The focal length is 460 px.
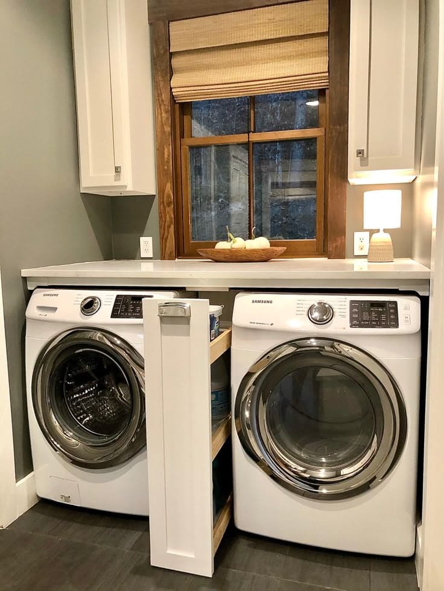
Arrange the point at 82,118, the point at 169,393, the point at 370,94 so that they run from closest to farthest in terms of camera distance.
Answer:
the point at 169,393 → the point at 370,94 → the point at 82,118

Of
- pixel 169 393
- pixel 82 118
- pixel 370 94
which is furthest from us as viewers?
pixel 82 118

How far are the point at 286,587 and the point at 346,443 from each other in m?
0.52

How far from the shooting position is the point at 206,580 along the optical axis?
153cm

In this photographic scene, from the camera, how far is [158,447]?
154cm

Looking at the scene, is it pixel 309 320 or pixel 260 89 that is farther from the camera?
pixel 260 89

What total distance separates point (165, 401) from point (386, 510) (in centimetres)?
84

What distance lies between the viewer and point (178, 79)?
8.13 ft

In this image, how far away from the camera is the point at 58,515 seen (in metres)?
1.92

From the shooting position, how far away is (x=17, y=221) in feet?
6.34

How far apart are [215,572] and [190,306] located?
92 centimetres

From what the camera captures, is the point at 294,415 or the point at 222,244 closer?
the point at 294,415

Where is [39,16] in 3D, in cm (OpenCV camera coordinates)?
(-82, -125, 205)

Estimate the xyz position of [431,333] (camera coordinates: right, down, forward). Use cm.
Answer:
(65, 12, 143)

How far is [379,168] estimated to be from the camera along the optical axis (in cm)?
196

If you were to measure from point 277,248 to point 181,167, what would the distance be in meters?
0.85

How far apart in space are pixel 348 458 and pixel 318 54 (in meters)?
1.87

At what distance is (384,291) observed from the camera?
66.2 inches

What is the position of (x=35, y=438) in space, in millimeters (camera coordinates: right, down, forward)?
(-795, 613, 1958)

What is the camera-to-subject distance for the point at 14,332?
76.1 inches

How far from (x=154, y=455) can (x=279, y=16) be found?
6.95 ft

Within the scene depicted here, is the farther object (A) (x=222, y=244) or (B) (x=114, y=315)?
(A) (x=222, y=244)

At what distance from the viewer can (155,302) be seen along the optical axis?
1491 millimetres
